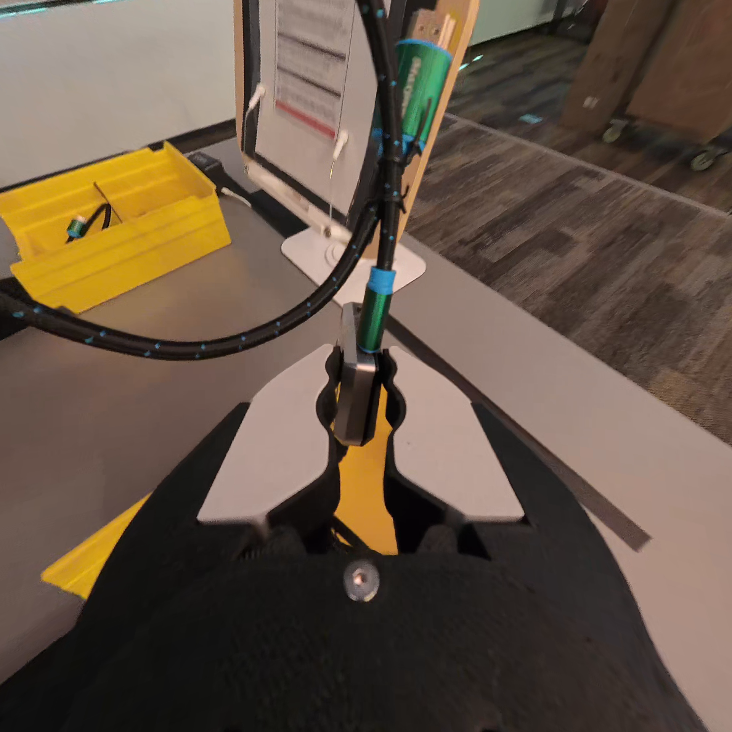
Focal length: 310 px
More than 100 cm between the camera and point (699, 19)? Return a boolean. True
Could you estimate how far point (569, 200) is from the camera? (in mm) ~1883 mm
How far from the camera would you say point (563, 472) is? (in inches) ~13.1 in
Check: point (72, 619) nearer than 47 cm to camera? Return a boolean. True
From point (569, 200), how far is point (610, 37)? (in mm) ~1230 mm
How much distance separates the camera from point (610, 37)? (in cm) ~203.3 cm
